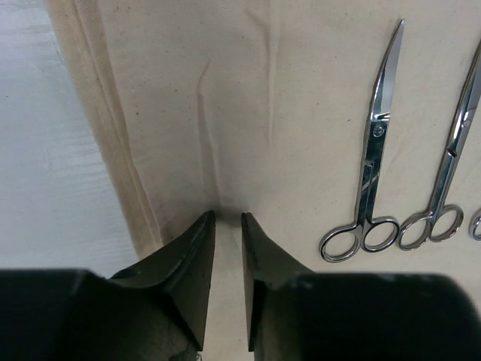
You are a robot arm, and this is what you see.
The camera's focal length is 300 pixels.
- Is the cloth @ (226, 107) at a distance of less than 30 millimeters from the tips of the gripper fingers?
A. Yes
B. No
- B. No
